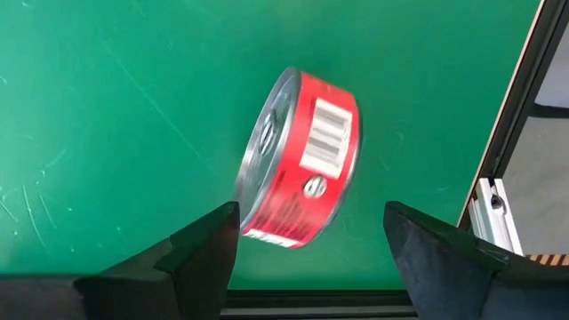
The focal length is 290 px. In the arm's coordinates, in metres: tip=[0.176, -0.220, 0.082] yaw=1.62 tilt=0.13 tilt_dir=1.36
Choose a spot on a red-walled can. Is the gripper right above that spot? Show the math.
Red-walled can: pixel (302, 169)
Going straight down, the gripper lands at: (312, 210)
Gap right in the picture ≈ -0.004 m
Gap up in the picture ≈ 0.017 m
Picture right, in the arm's axes = (cos(yaw), sin(yaw)) = (cos(1.62), sin(1.62)) = (-0.049, 0.999)
Picture up, in the arm's axes = (-sin(yaw), cos(yaw)) = (-0.999, -0.049)
Move = gap right × picture right + gap up × picture up = -0.004 × (-0.049, 0.999) + 0.017 × (-0.999, -0.049) = (-0.017, -0.005) m
Target = tip + move = (0.176, -0.220) + (-0.017, -0.005) = (0.159, -0.225) m
Distance to move = √((-0.017)² + (-0.005)²) = 0.018 m
Lined up (within 0.02 m)? 0.018 < 0.02, so yes
